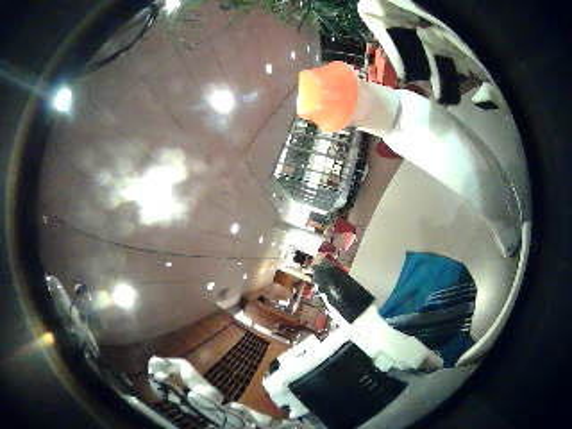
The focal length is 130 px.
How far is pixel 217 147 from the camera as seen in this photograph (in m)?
2.153

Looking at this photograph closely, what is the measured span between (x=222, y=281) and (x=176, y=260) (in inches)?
71.30

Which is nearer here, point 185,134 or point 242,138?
point 185,134

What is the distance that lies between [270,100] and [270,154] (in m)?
1.448

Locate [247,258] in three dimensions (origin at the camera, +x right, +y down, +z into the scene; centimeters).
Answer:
(-118.9, 156.7, 426.1)

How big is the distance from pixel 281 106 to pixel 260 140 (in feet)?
4.491

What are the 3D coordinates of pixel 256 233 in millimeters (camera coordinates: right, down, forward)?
(-875, 727, 4298)

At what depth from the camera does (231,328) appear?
3.225 metres

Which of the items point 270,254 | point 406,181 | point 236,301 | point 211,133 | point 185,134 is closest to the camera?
point 406,181

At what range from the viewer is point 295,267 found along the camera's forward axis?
566.8cm

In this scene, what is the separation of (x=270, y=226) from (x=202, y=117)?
157.47 inches

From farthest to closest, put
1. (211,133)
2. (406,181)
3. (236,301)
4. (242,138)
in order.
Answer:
(236,301) > (242,138) > (211,133) > (406,181)

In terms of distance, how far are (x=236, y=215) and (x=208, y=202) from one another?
94.1 cm

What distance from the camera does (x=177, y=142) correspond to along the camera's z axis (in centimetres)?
148.8

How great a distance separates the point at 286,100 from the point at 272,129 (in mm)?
1173

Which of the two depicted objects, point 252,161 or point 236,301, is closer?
point 252,161

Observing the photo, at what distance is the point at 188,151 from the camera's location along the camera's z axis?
5.576 ft

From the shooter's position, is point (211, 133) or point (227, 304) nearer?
point (211, 133)

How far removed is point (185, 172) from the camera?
177.8cm

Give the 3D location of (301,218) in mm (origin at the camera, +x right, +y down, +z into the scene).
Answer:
(706, 337, 5494)

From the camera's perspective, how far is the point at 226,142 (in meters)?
2.275

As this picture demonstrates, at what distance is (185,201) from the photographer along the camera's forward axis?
1.934 m

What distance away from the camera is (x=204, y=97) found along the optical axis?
150.4 cm
